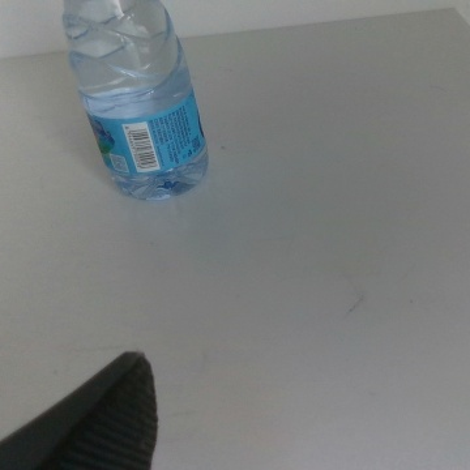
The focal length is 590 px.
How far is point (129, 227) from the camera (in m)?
0.364
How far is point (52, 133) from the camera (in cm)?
46.8
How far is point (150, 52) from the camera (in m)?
0.333
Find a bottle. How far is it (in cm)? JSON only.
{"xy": [127, 60], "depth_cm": 32.9}
